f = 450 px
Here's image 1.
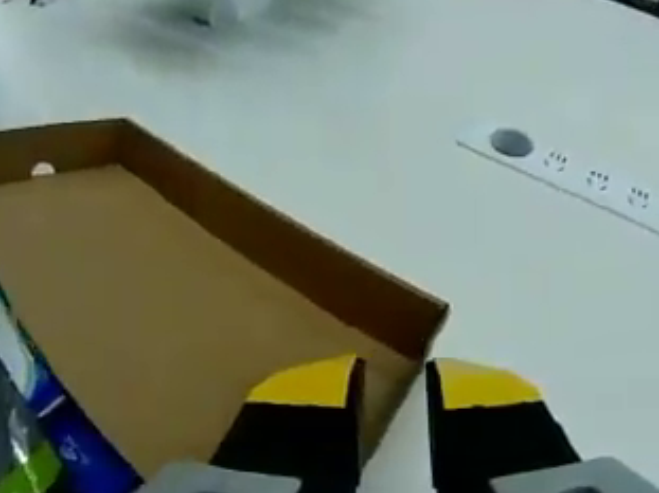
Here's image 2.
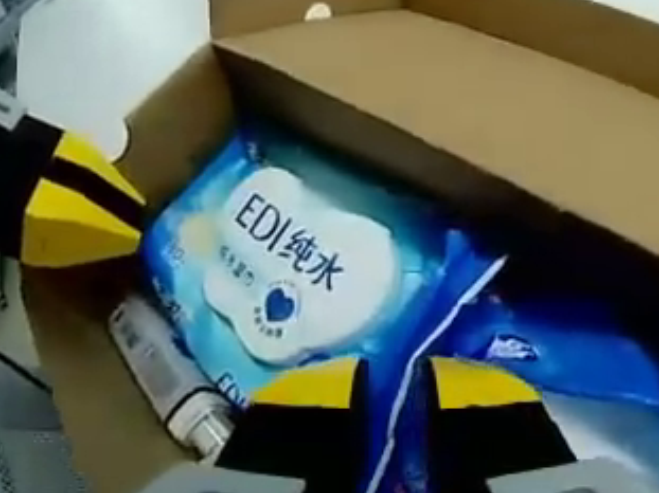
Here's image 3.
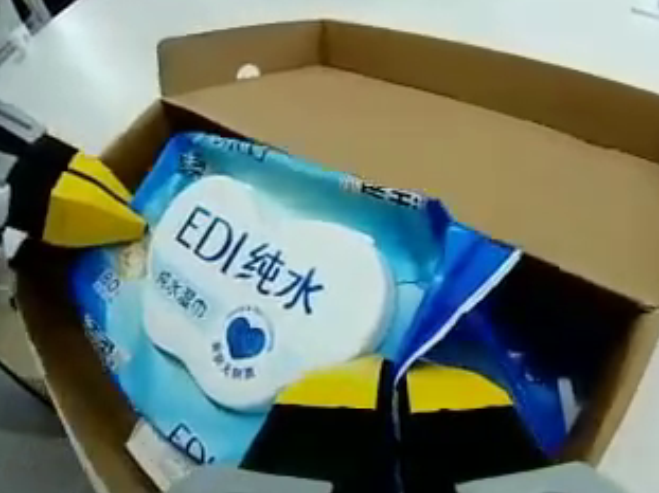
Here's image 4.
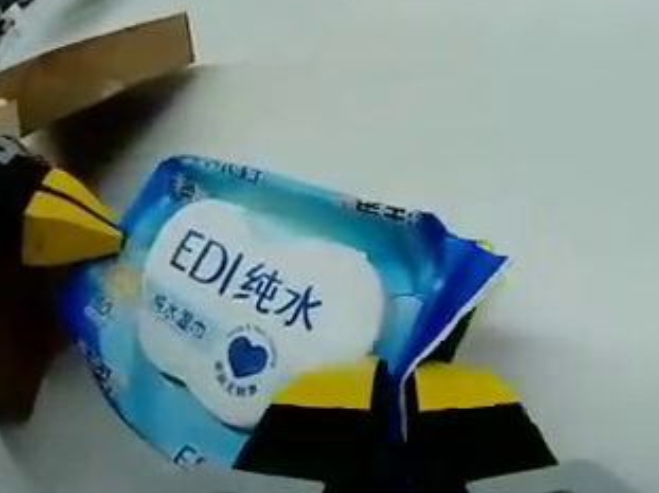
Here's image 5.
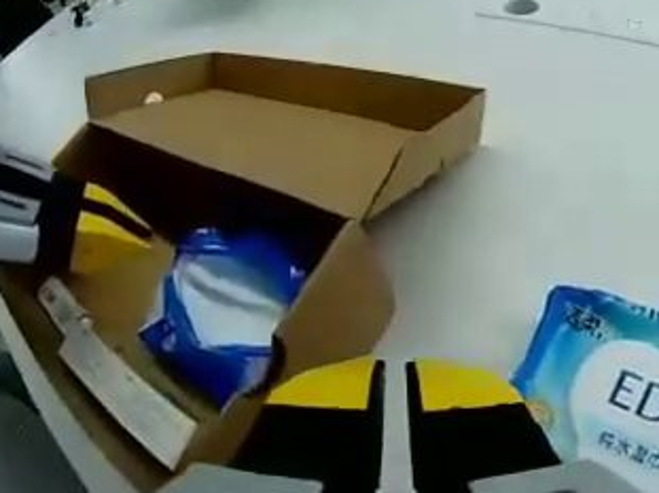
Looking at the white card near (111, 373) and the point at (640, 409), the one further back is the white card near (111, 373).
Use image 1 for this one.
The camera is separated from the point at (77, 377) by 16.4 centimeters.
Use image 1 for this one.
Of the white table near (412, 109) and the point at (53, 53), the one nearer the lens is the white table near (412, 109).
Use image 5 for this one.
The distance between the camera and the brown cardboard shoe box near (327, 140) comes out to 30.0 centimeters.
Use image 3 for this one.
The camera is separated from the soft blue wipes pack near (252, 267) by 15.9 centimeters.
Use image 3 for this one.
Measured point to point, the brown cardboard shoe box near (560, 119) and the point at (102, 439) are 30.1 centimeters apart.
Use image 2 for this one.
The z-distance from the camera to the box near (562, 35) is 20.6 centimeters.
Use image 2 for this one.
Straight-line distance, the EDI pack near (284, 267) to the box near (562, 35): 19.7 centimeters.
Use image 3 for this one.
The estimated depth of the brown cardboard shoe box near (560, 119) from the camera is 23.9 centimeters.
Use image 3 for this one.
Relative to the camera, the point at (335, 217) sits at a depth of 15.6 centimeters.
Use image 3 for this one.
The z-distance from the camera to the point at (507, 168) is 19.1 centimeters.
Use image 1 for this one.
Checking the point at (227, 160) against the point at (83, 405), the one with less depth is the point at (83, 405).
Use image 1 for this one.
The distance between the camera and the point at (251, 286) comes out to 27.1 centimeters.
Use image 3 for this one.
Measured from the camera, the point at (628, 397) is 9.6 centimeters away.
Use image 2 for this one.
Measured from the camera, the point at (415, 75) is 17.6 centimeters away.
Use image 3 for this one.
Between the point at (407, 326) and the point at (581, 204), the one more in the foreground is the point at (407, 326).
